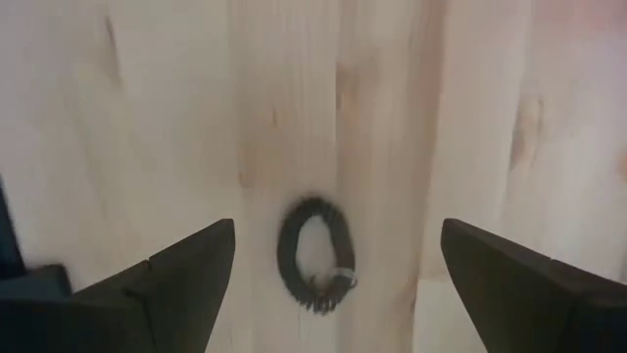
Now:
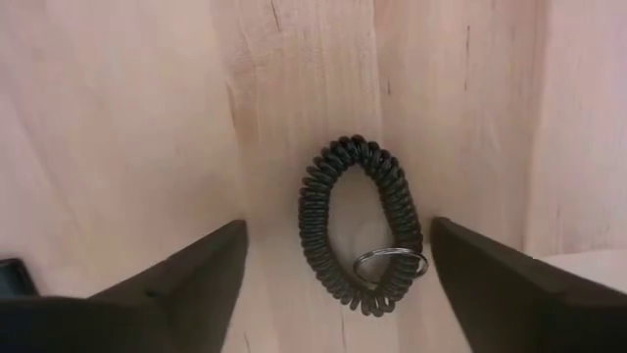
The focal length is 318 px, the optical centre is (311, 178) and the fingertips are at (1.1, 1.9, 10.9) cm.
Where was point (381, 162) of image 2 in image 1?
[334, 214]
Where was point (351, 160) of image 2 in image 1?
[314, 212]
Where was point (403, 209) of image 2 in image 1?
[344, 244]
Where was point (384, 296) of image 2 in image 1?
[329, 300]
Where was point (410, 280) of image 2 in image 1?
[346, 291]
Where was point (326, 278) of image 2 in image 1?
[291, 287]
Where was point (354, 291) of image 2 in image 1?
[309, 297]
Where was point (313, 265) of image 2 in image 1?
[285, 276]
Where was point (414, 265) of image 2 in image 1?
[349, 282]
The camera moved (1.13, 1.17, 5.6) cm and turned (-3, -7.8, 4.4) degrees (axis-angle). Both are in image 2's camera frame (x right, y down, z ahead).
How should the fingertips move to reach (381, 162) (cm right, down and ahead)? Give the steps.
Same point in image 1: (334, 214)
Lens distortion: small
With the camera's turn undone = (334, 214) rotated by (3, 7.8, -4.4) degrees = (380, 194)
Disparity in y = 194 − 162 = 32 px
Pixels from centre = 194 − 178 = 16 px
Depth = (focal length × move down − pixels from centre × move ahead) / disparity = (318 × 1.17 − 16 × 5.6) / 32 = (372.06 − 89.6) / 32 = 282.46 / 32 = 8.8 cm
Right of the camera = (x − centre x) × depth / focal length = (381 − 311) × 8.8 / 318 = 1.9 cm
Down from the camera = (y − centre y) × depth / focal length = (162 − 178) × 8.8 / 318 = -0.4 cm
From the fingertips = (right, down, depth) − fingertips = (1.9, -0.4, 8.8) − (1.1, 1.9, 10.9) = (0.8, -2.3, -2.1) cm
Between the fingers? no
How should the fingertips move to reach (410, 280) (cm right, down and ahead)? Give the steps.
Same point in image 1: (346, 291)
Lens distortion: small, but there's too little parallax to triangulate reliably
Estimated depth ≈ 10.6 cm
Right of the camera = (x − centre x) × depth / focal length = (410 − 311) × 10.6 / 318 = 3.3 cm
Down from the camera = (y − centre y) × depth / focal length = (280 − 178) × 10.6 / 318 = 3.4 cm
From the fingertips = (right, down, depth) − fingertips = (3.3, 3.4, 10.6) − (1.1, 1.9, 10.9) = (2.2, 1.5, -0.3) cm
Between the fingers? maybe
